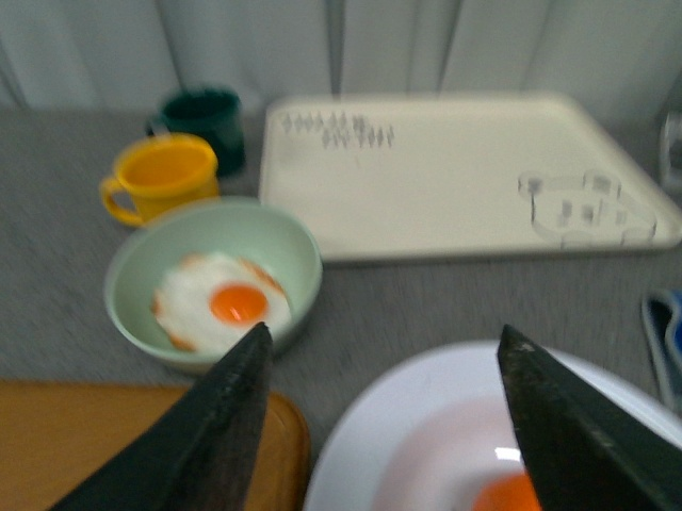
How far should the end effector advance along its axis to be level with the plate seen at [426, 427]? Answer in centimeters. About 8.2 cm
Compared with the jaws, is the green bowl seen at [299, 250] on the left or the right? Left
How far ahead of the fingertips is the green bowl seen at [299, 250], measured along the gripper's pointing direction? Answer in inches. About 7.4 in
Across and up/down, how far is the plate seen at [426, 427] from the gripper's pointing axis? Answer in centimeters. Right 3.9 cm / down 13.5 cm
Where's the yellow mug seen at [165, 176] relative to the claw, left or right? Left
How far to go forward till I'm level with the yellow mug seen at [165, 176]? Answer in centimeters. About 27.6 cm
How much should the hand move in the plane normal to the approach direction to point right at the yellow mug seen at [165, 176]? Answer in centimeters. Left 16.1 cm / down 5.2 cm
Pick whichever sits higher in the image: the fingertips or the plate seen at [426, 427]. The fingertips
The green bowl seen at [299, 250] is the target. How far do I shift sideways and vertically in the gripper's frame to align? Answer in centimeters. Left 3.9 cm / down 7.8 cm
